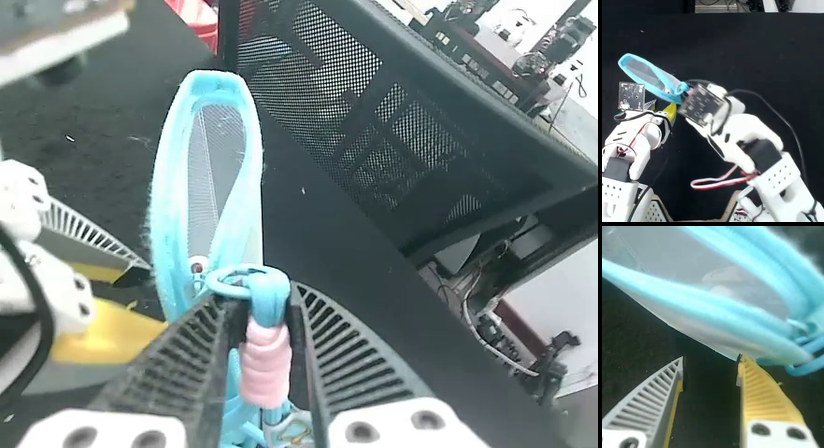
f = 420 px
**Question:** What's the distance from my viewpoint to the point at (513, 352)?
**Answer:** About 51.3 inches from the camera.

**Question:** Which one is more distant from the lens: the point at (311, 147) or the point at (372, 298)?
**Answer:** Looks like the point at (311, 147).

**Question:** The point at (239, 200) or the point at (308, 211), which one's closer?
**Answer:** Going with the point at (239, 200).

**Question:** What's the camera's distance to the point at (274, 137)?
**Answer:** Its depth is about 20.1 inches.

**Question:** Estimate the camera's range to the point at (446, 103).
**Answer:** Depth: 17.2 inches.

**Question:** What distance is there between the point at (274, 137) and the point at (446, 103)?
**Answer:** Straight line: 7.7 inches.

